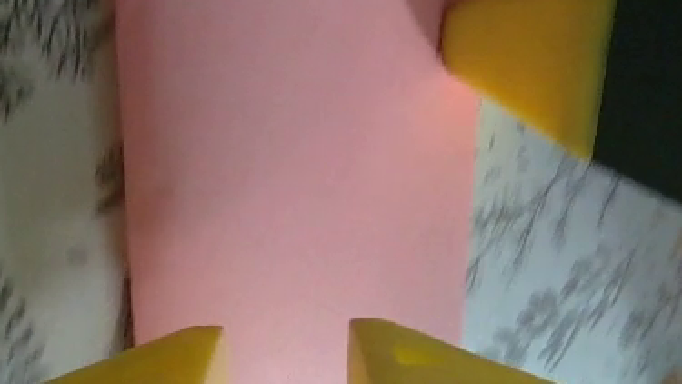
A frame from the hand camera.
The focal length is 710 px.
Cam view up-or-down from the tool axis for the paper at (288, 24): Up
end effector to the paper at (288, 24) axial: 0.05 metres
